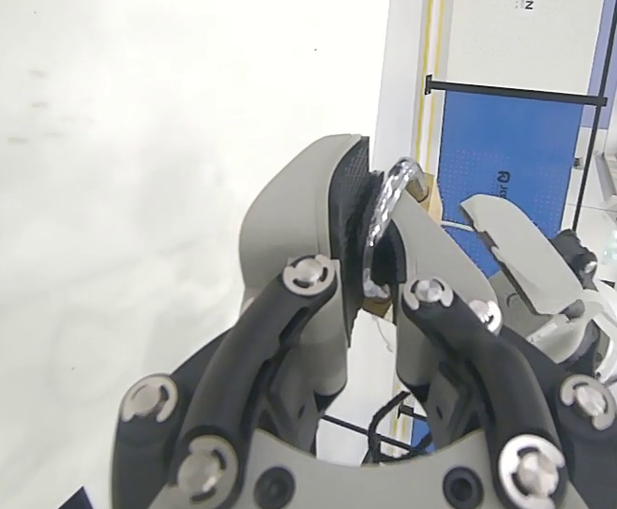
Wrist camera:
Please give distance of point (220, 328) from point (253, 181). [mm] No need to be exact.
134 mm.
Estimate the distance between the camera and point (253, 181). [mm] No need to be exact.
390 mm.
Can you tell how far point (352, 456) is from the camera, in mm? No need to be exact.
3500 mm.
